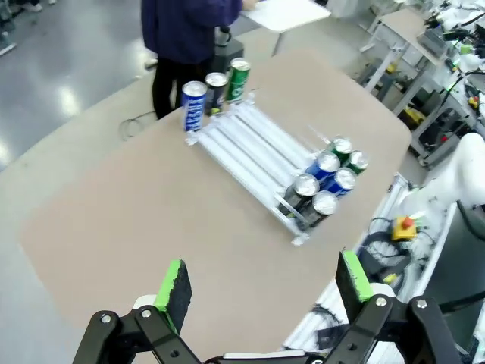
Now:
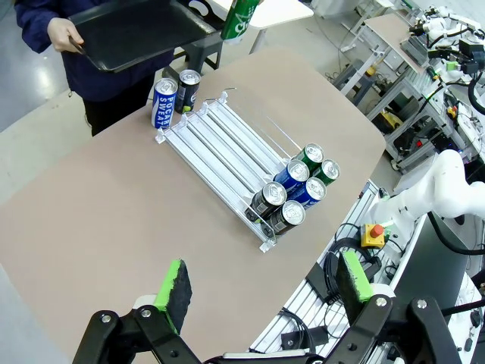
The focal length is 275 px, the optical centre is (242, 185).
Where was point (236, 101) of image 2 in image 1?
[262, 101]
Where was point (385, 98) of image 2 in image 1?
[407, 95]
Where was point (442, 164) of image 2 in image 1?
[467, 151]
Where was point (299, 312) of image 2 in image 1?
[334, 308]
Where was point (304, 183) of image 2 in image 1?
[335, 173]
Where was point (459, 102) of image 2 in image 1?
[480, 92]
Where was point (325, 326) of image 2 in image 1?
hidden
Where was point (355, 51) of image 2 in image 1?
[374, 50]
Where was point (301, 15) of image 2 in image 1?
[318, 17]
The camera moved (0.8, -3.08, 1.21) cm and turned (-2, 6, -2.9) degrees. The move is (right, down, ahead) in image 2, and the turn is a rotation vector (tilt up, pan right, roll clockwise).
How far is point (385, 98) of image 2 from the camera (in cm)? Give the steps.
In image 1: (407, 95)
Lens distortion: too large to triangulate
Estimated depth ≈ 196.4 cm
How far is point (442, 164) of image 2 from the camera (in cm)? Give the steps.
In image 1: (467, 151)
Lens distortion: too large to triangulate
Estimated depth ≈ 69.7 cm
